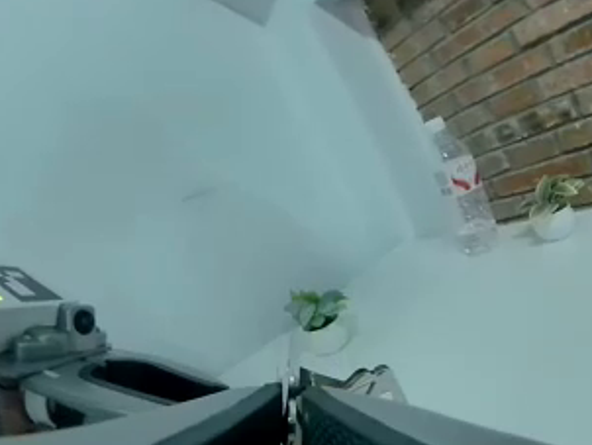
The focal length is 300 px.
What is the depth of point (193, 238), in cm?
56.5
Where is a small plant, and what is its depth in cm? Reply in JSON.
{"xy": [316, 310], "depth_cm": 36.6}
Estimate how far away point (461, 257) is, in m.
0.453
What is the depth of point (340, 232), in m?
0.718
